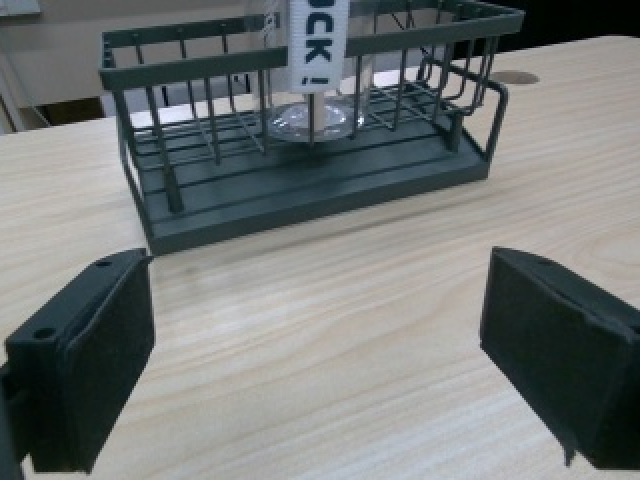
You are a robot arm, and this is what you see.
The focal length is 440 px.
> In the actual world, the basket at pixel x=191, y=205 is how far from point x=345, y=251? Round it. Reply in plain English.
The distance is about 0.10 meters.
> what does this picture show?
It shows a robot gripper's view of a wooden table with a dark wire rack holding a clear container and a white lettered item.
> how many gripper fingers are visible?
Two gripper fingers are visible.
> Which is farther out, the basket at pixel x=191, y=205 or point x=11, y=189? Reply in plain English.
It's point x=11, y=189.
> How far does point x=513, y=37 lie from the point of view of this shot? Round it. Reply in plain English.
Looks like 1.46 meters.
> Give the depth of point x=157, y=279 relative to the camera. Round it. Reply in plain English.
Somewhere near 0.23 meters.
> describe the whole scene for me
A dark wire rack with a solid base sits on a light wood-grain table, holding a clear container and a white item with dark lettering on it. Two dark gripper fingers come in from the left and right edges, with bare tabletop between them. Part of a room shows in the background beyond the table.
